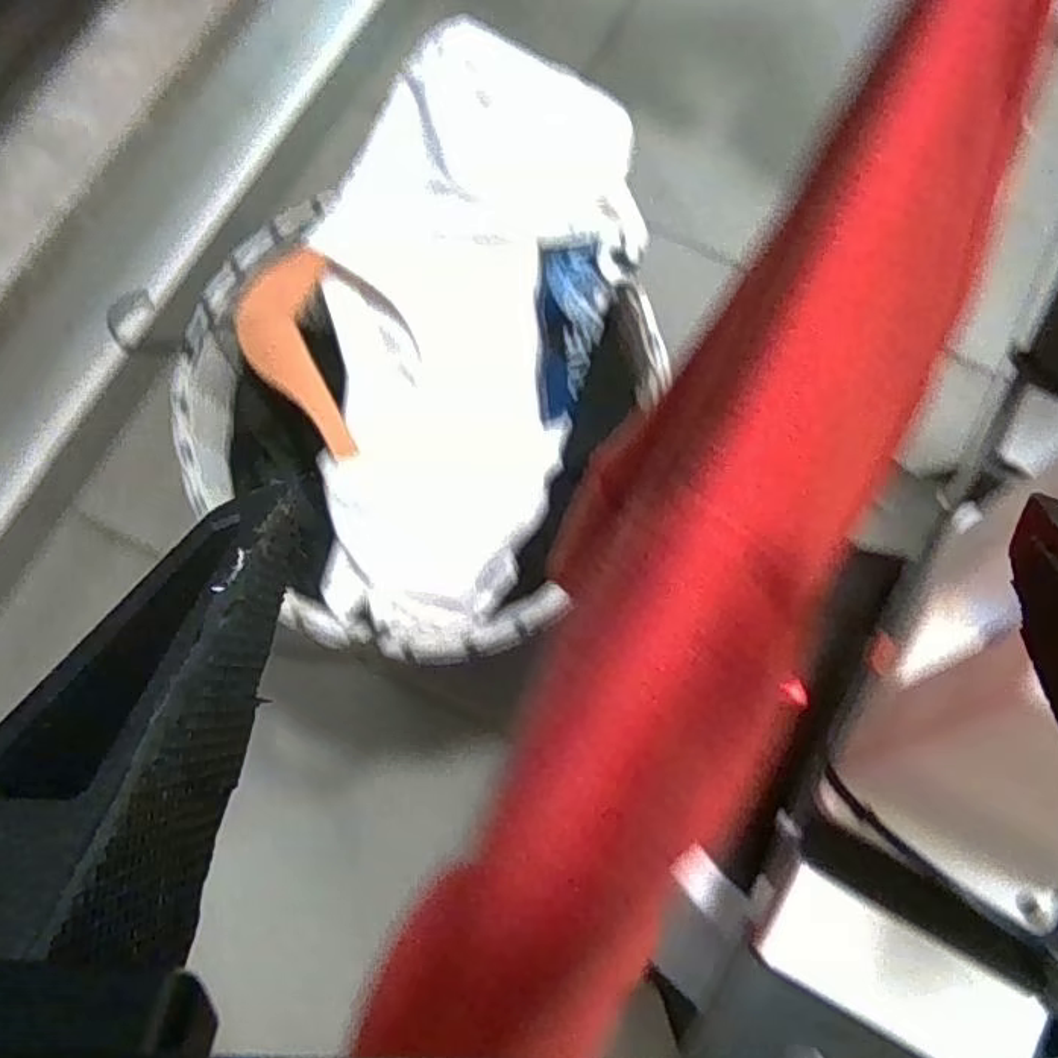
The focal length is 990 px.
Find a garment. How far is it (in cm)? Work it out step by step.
Pixel: (483, 184)
Edge pixels: (338, 615), (541, 61)
Span in the image = √((541 - 338)² + (615 - 61)²) = 590 px
True span ≈ 43.2 cm
Depth = focal length × true span / span in the image = 990 × 43.2 / 590 = 72.5 cm
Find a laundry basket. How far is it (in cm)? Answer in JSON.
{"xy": [234, 422], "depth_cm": 77.8}
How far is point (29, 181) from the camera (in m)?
0.852
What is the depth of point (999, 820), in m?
0.434
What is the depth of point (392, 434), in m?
0.748
